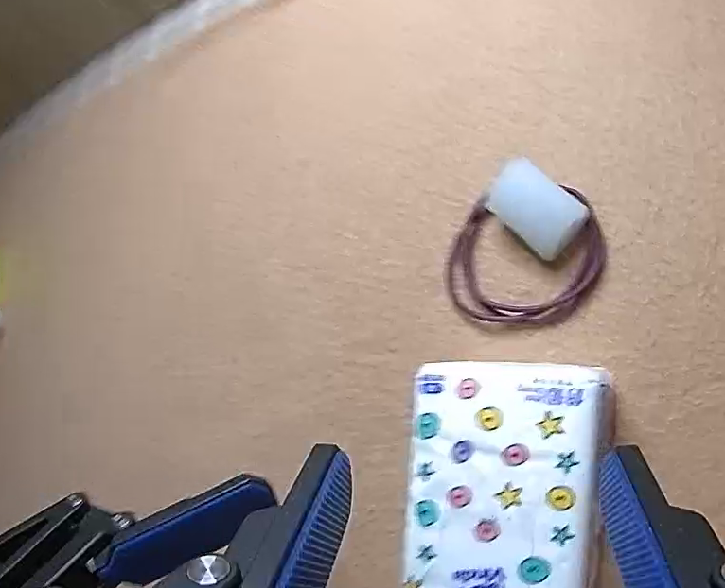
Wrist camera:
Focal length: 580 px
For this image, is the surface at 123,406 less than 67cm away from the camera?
Yes.
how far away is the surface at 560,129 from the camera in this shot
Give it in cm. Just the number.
19.1
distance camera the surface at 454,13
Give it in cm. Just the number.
23.3
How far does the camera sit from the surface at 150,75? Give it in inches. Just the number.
14.3
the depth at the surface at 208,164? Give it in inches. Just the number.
11.6
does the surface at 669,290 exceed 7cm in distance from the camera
Yes.
